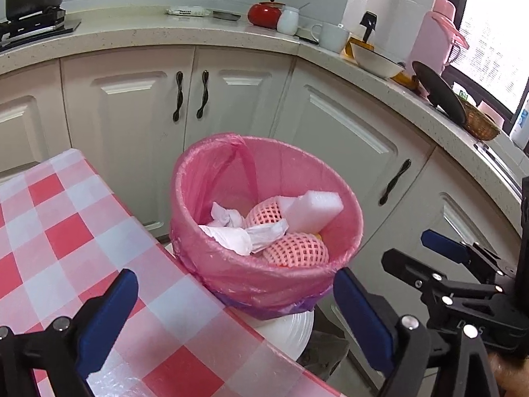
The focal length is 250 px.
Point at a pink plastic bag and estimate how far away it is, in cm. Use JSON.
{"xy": [231, 170], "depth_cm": 39.4}
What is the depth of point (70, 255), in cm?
24.7
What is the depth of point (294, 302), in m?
0.257
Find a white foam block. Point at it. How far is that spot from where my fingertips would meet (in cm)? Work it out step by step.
Where the fingertips would meet: pixel (235, 268), depth ≈ 13.1 cm
White foam block: pixel (314, 209), depth ≈ 29.8 cm
Forward = object depth - fingertip depth = 29.8 - 13.1 = 16.7 cm
Right of the fingertips ≈ 9.7 cm
Down from the fingertips ≈ -2.7 cm
Distance = √(forward² + right² + down²) = √(16.7² + 9.7² + (-2.7)²) = 19.5 cm
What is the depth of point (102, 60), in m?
0.382
